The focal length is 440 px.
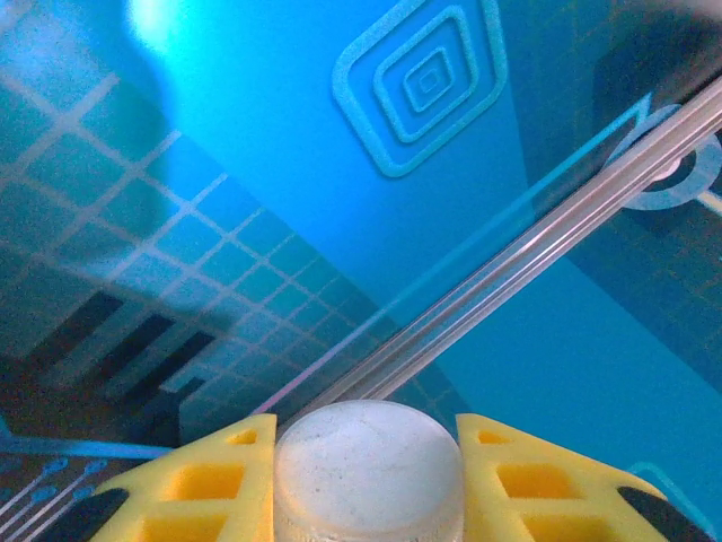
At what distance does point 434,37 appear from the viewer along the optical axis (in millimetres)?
263

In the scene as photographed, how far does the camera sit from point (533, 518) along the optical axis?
0.055 metres

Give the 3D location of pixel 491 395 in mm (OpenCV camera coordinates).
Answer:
(138, 129, 474)

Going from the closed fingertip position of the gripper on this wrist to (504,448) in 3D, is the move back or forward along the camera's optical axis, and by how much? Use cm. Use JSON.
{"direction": "back", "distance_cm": 1.9}

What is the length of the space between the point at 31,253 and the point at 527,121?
0.356 metres

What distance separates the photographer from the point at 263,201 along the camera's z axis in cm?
28.3

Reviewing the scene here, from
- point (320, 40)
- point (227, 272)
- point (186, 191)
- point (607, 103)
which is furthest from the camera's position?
point (607, 103)

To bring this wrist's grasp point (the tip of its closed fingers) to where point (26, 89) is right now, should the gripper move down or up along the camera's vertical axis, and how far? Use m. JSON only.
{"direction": "up", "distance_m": 0.111}

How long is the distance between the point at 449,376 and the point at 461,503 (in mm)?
434

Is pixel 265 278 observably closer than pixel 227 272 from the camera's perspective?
No

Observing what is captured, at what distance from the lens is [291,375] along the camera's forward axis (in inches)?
17.95

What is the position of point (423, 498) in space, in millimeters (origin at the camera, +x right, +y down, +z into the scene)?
(11, 41, 80)

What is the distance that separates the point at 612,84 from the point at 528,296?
0.223 meters

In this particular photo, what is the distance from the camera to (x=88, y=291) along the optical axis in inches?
10.25

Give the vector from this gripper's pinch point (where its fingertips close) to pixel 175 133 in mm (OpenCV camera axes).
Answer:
(-97, -107, 130)

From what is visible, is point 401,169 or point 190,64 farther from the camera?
point 401,169

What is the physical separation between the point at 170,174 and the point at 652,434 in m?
0.456

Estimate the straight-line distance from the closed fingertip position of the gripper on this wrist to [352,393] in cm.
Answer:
42.6

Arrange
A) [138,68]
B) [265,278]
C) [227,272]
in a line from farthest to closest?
[265,278] → [227,272] → [138,68]

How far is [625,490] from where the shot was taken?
0.061 metres

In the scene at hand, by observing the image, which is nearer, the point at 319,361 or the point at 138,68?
the point at 138,68

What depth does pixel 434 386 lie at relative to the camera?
0.502 metres

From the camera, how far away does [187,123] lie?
0.223 m

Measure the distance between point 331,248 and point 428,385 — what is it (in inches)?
9.30

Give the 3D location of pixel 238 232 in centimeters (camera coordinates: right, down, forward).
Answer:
(-8.1, -2.8, 28.9)

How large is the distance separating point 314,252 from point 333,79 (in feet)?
0.439

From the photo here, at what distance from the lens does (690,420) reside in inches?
15.65
